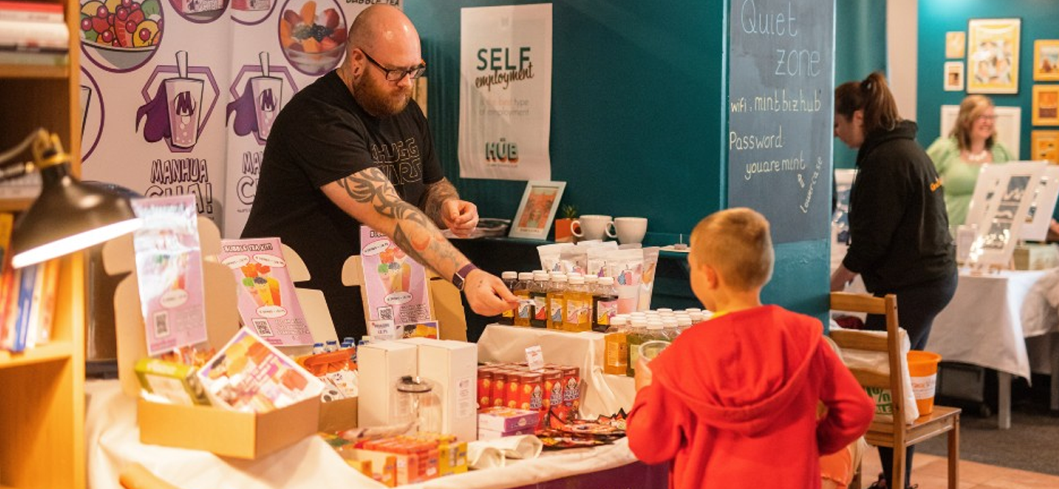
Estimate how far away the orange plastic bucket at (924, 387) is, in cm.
482.8
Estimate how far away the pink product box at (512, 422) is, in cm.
309.0
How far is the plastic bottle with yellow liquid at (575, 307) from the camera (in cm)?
372.1
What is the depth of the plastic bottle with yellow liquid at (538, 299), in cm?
380.9
